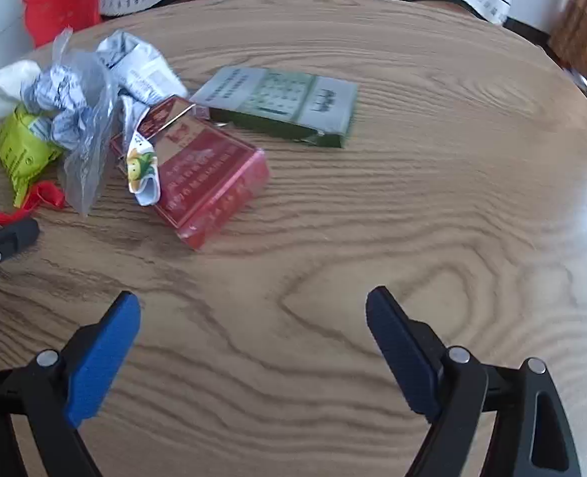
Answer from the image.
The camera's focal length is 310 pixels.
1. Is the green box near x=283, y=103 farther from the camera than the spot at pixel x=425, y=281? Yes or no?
yes
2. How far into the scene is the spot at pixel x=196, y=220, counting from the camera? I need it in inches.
around 5.3 in
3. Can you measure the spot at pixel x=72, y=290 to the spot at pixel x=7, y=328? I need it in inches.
around 2.5 in
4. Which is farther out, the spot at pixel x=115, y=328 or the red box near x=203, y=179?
the red box near x=203, y=179
